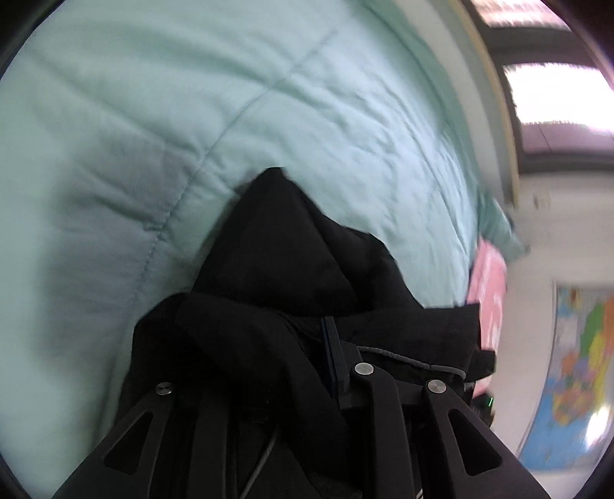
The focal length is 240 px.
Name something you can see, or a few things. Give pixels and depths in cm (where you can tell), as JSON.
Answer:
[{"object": "pink cloth", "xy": [489, 292], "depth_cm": 69.5}, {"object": "window", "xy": [556, 96]}, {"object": "mint-green quilted bed cover", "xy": [192, 115], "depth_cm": 12.6}, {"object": "large black garment", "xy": [292, 261], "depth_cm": 15.5}, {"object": "world map", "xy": [575, 365]}]

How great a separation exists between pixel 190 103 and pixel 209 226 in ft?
0.294

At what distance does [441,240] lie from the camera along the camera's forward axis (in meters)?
0.462

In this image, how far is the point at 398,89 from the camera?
325 mm

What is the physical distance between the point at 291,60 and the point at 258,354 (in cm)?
24.3

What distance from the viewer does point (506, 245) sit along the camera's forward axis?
2.371ft

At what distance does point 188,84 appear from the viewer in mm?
117

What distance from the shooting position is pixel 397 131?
319 millimetres

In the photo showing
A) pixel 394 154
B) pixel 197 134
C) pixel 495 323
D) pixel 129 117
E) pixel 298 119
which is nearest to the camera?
pixel 129 117

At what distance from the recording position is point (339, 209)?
0.224 m

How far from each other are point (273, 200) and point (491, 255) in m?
0.978

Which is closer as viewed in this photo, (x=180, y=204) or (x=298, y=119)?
(x=180, y=204)

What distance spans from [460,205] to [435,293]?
347 millimetres

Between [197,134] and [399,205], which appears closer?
[197,134]

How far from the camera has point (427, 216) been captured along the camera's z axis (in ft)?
1.290

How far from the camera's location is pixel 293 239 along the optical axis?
0.159 m

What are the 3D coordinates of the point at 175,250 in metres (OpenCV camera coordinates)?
(-0.080, -0.005, 0.133)

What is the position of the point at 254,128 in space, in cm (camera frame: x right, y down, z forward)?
(-3.8, -10.0, 15.9)
